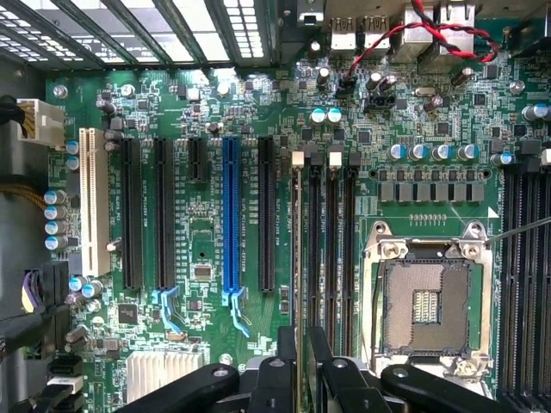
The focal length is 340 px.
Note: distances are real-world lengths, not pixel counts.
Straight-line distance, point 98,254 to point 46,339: 54 mm.
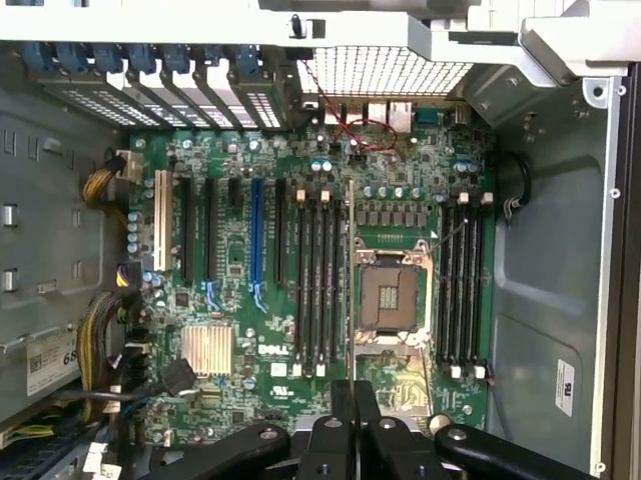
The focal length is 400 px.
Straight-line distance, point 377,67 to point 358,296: 185 mm.
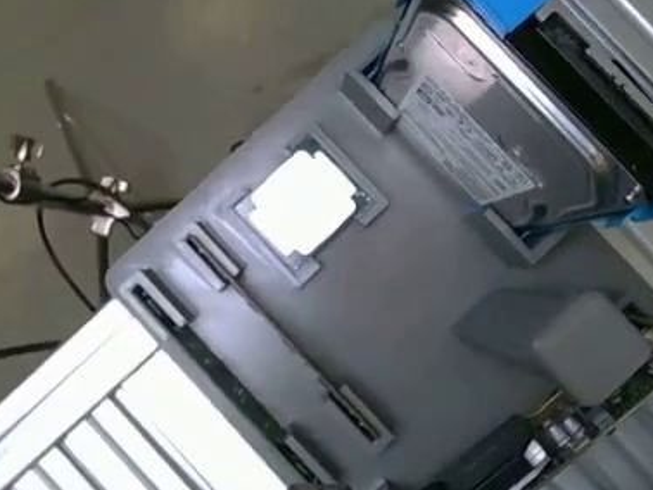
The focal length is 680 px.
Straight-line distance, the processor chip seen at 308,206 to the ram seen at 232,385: 98 mm.
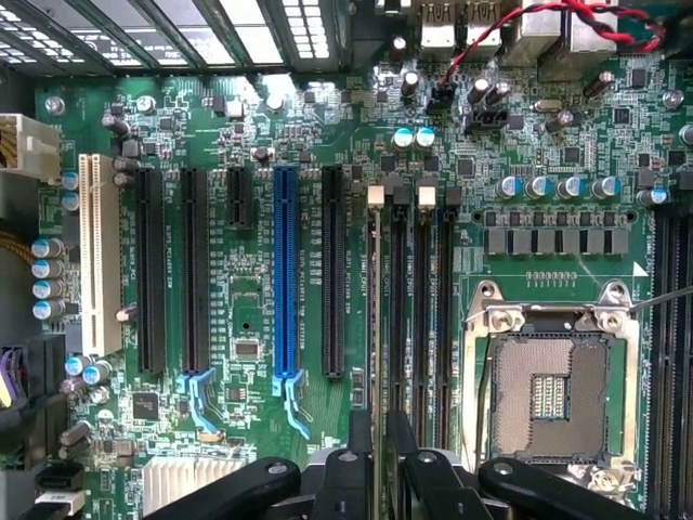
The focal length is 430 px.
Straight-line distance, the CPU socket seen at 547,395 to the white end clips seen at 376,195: 116 mm.
